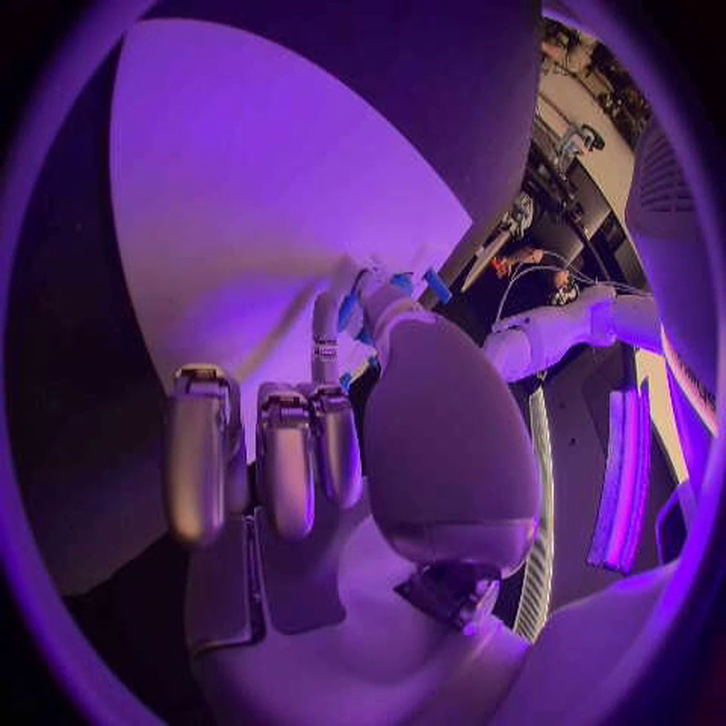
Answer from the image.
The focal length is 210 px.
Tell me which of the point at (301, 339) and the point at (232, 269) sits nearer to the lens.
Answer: the point at (232, 269)
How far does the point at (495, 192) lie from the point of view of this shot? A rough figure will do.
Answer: 265 mm
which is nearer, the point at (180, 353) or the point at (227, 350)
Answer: the point at (180, 353)
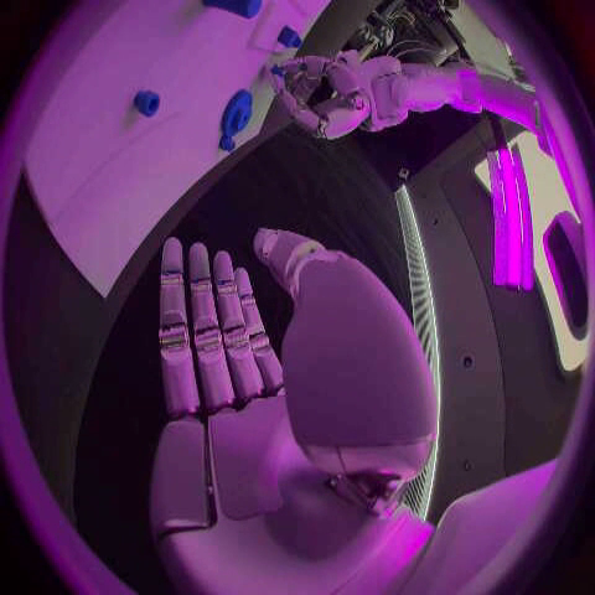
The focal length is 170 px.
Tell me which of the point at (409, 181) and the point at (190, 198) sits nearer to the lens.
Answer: the point at (190, 198)
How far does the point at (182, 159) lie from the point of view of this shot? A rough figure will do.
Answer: 144 mm
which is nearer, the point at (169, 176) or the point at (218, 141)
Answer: the point at (169, 176)
